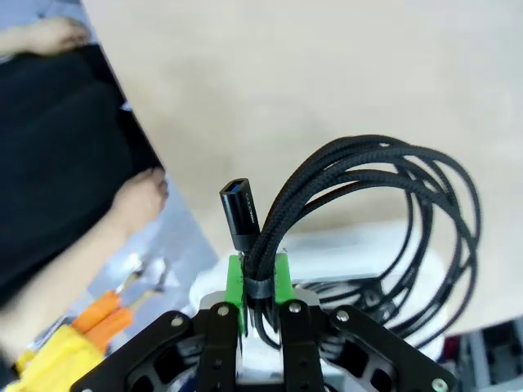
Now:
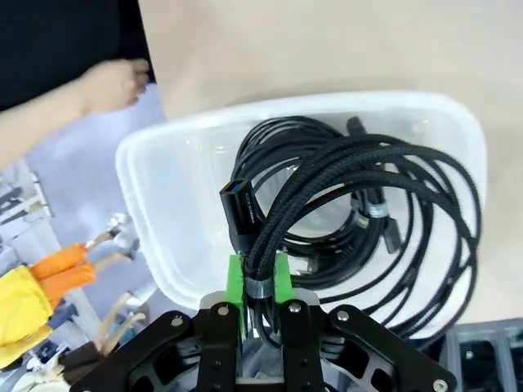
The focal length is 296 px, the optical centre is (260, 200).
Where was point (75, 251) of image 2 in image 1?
[108, 299]
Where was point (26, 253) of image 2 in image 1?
hidden
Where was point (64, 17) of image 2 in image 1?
[83, 162]
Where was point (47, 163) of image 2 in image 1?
hidden
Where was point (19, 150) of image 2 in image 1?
[85, 285]
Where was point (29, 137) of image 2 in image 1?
[90, 272]
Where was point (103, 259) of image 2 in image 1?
[136, 299]
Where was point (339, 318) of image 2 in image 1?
on the gripper
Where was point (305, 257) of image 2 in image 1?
hidden
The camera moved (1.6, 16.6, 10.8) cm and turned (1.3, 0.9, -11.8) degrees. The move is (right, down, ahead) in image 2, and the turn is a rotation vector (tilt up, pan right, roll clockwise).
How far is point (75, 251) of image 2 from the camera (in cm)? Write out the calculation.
In image 1: (108, 299)
Lens distortion: too large to triangulate
Depth ≈ 173.4 cm
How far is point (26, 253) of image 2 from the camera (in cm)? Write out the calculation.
In image 1: hidden, so can't triangulate
Depth ≈ 260.8 cm
